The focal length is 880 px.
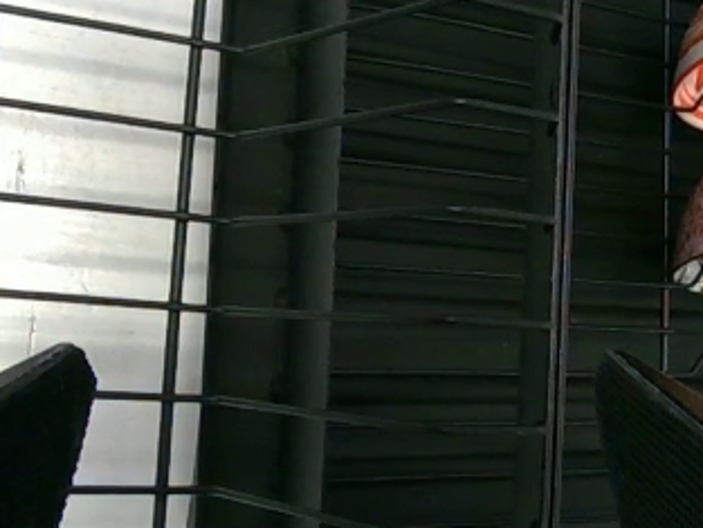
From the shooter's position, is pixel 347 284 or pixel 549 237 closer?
pixel 549 237

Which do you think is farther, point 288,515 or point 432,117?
point 432,117

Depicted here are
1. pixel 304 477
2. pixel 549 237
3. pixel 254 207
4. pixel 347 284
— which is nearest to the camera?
pixel 549 237

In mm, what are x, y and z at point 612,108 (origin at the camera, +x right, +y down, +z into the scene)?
(110, -65, 366)

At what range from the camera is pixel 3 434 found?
116mm

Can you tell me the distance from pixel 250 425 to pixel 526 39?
7.52 inches

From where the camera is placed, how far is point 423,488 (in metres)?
0.336

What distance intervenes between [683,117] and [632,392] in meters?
0.262

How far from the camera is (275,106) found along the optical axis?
0.300m

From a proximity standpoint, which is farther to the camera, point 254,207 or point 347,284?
point 347,284

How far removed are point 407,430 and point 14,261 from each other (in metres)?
0.156

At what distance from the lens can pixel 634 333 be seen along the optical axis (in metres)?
0.366

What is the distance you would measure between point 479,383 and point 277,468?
0.330 feet

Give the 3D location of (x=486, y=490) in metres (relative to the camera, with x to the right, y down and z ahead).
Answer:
(0.053, 0.089, 0.344)

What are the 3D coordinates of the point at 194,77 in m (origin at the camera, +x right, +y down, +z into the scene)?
(-0.059, -0.070, 0.331)

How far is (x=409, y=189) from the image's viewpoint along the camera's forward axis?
33.8 cm

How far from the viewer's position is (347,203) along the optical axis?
0.329 meters

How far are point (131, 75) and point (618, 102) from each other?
18.8cm

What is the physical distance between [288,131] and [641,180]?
0.552 feet

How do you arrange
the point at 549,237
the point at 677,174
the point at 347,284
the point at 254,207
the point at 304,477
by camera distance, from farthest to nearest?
the point at 677,174 → the point at 347,284 → the point at 254,207 → the point at 304,477 → the point at 549,237

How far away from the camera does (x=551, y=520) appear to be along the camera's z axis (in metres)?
0.194

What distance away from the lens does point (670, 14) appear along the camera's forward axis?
14.80 inches

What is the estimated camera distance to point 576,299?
0.358m
